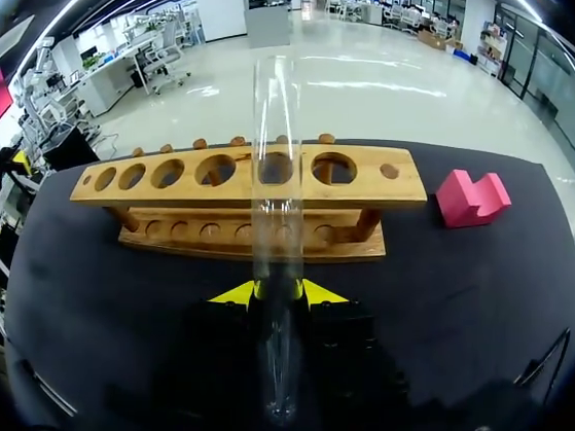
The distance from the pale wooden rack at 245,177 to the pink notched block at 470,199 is 18.4cm.
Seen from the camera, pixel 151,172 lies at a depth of 10.7cm.
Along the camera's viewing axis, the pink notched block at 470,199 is 13.9cm out.
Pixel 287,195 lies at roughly 8.5cm from the camera.
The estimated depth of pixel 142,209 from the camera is 17.5cm.
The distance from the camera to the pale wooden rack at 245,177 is 9.9cm.
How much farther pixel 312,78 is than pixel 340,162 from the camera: 191.9cm.
